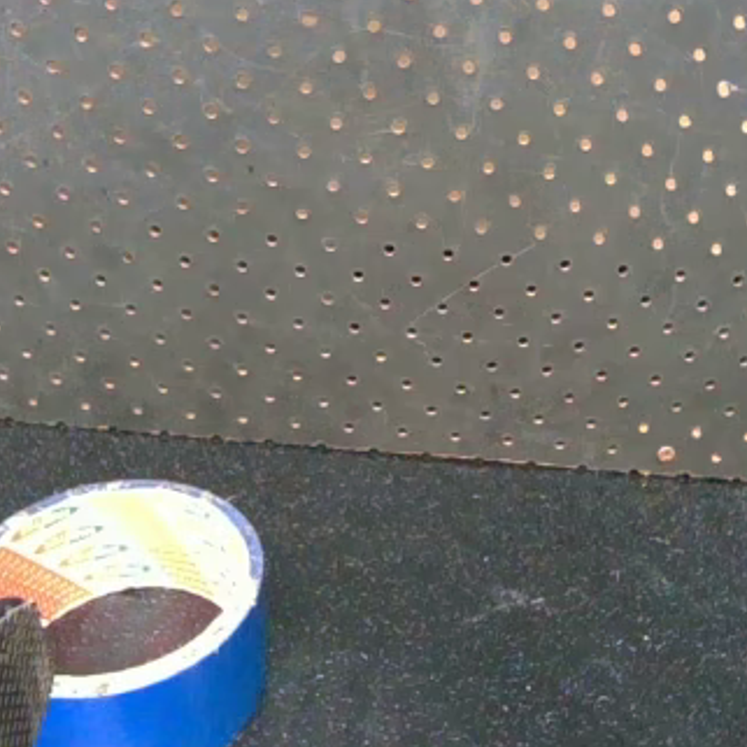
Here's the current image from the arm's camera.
<question>lateral offset of the pegboard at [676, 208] from the gripper fingers (inches)?</question>
<answer>right 3.9</answer>
<question>Quick one: fingertip distance to the tape roll (inches)? Leave out the unit.</question>
<answer>8.8</answer>
<question>Along the tool's pointing axis, how far past the tip is the pegboard (inches)? Leave out the unit.</question>
<answer>9.7</answer>
